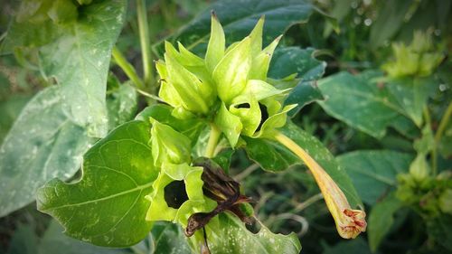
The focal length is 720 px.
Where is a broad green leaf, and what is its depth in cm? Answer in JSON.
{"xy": [107, 190], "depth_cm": 16.8}
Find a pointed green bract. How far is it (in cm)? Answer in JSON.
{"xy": [233, 71], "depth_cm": 16.7}
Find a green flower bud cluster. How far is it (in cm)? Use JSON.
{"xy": [224, 85], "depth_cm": 17.0}
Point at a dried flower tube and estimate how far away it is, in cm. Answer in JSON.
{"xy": [330, 193], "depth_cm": 15.8}
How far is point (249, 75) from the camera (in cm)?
16.9
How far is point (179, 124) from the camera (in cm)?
18.1
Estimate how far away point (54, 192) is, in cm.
16.0
